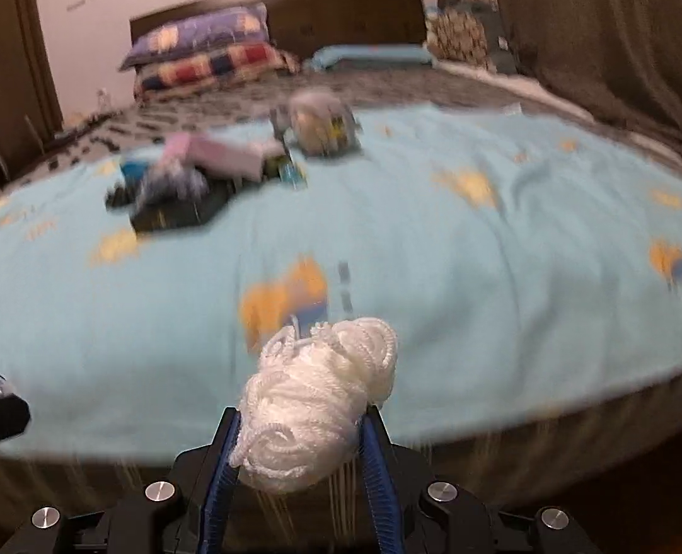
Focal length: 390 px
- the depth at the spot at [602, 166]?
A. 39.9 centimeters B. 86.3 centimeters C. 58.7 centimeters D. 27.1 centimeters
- A
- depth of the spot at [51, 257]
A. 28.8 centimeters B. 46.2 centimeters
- A
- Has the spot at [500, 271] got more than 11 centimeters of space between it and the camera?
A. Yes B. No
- A
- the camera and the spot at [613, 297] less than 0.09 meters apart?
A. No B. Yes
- A
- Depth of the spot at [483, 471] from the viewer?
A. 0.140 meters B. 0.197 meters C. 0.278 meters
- B
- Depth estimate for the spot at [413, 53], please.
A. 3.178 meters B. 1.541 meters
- B
